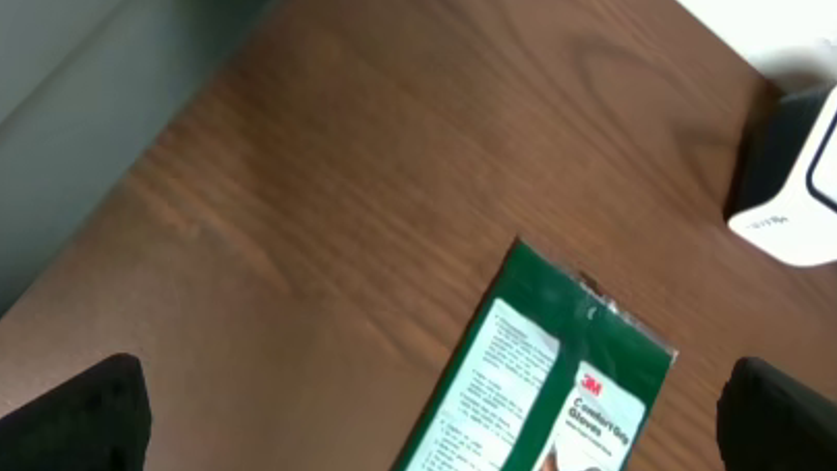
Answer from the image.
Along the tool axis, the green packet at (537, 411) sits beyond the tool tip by 9in.
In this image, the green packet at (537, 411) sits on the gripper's right.
